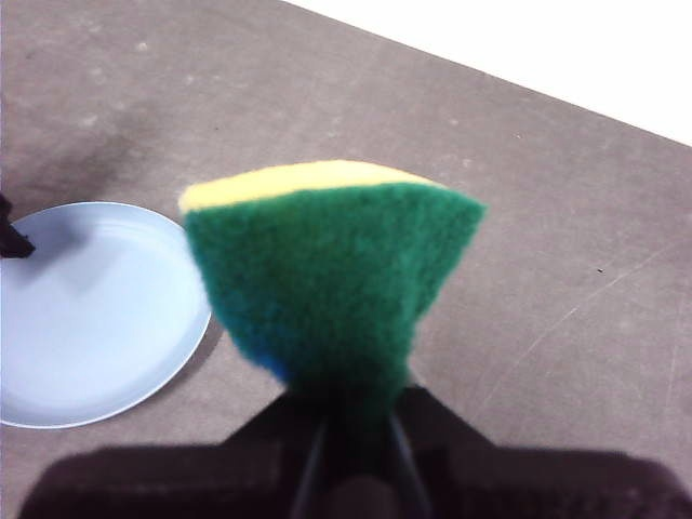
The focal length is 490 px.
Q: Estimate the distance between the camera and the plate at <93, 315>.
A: 39.6 cm
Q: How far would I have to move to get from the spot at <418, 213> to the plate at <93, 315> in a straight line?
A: 38.4 cm
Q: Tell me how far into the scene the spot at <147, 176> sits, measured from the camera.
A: 49.1 cm
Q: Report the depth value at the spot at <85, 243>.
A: 42.8 cm
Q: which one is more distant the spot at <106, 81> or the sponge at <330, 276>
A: the spot at <106, 81>
